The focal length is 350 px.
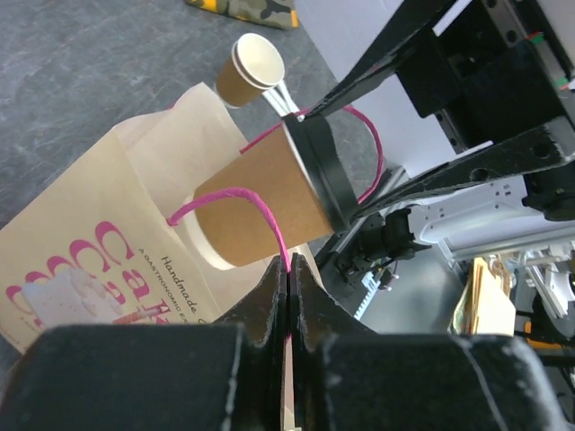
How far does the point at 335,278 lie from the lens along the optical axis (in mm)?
666

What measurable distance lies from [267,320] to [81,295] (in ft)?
0.627

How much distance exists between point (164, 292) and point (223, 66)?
0.534 m

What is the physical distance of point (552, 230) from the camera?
815 mm

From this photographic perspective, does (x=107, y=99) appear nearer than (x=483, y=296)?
Yes

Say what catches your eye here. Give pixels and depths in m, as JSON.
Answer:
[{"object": "cup", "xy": [269, 187], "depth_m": 0.210}, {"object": "bag", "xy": [90, 242], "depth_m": 0.204}]

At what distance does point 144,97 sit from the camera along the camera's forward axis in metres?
0.520

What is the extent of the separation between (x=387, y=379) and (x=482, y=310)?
39.52 inches

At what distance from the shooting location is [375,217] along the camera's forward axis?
0.777 meters

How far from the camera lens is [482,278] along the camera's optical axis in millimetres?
935

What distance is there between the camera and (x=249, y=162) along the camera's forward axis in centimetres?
21.9

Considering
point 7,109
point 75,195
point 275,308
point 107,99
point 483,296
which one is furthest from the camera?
point 483,296

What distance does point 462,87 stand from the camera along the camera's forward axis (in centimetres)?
20.7

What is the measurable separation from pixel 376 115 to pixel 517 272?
3.137ft

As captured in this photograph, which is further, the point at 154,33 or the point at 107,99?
the point at 154,33

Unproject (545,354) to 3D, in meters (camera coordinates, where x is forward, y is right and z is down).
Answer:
(3.042, 2.214, 1.203)

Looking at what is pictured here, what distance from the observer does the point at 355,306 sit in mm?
681

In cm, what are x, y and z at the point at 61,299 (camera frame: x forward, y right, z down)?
(22.4, -14.9, 5.3)
